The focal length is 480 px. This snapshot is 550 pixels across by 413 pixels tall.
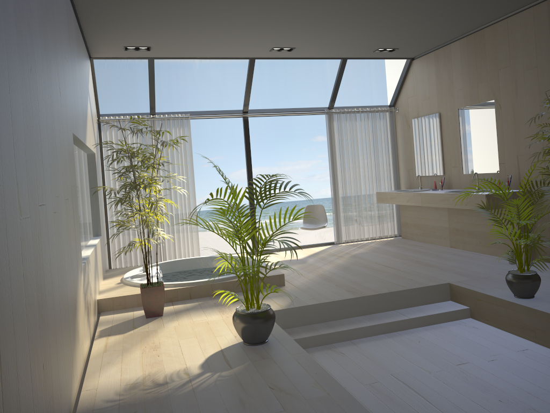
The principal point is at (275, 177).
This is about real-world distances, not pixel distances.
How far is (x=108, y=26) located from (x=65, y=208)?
104 inches

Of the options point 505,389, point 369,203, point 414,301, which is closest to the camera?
point 505,389

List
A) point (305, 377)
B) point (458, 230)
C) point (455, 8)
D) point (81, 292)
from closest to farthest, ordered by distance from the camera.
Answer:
point (305, 377) → point (81, 292) → point (455, 8) → point (458, 230)

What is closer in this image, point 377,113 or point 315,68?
point 377,113

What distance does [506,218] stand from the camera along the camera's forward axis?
12.7 feet

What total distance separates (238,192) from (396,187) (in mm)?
5046

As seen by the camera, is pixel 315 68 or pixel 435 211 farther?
pixel 315 68

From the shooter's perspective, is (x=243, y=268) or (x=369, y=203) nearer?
(x=243, y=268)

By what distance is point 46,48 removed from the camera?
2534 millimetres

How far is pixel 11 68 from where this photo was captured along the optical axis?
1.70 m

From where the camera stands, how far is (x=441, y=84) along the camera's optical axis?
6555 millimetres

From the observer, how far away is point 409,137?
24.3 feet

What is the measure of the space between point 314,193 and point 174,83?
6437 mm

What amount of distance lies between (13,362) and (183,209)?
5.26 m

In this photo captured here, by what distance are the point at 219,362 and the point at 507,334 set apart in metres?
2.35

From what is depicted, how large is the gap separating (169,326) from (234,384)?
1.32 m

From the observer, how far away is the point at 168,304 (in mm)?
4520

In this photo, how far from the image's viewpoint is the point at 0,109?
1521mm

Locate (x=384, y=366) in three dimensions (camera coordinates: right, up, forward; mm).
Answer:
(778, -1335, 3370)

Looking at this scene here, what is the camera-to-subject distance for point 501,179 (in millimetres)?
5620

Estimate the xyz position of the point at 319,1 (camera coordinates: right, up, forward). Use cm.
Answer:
(42, 167, 451)

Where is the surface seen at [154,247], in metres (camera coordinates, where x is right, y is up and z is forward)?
(-1.65, -0.95, 6.54)

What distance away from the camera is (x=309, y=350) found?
379 cm
